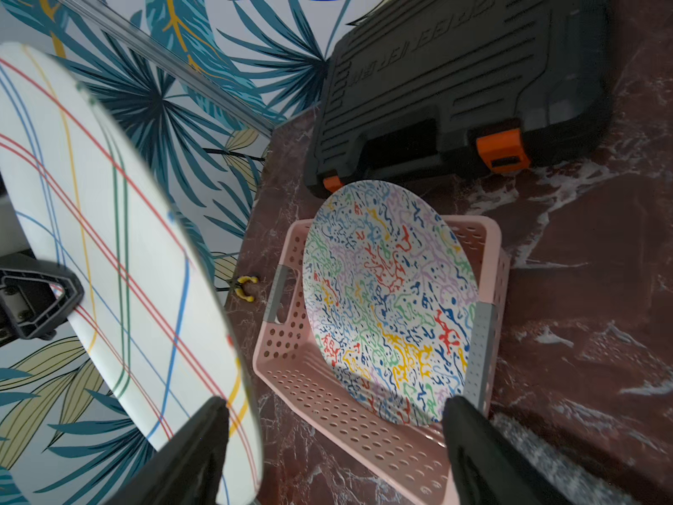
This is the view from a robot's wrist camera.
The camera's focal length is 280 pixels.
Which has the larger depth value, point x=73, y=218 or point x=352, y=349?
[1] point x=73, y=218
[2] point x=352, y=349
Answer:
2
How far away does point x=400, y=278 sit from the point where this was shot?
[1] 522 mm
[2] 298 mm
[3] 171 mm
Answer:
2
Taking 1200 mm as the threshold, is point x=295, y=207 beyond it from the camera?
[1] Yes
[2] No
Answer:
2
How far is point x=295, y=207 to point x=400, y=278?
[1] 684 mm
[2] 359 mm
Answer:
2
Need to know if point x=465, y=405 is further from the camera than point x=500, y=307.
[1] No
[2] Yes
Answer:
1
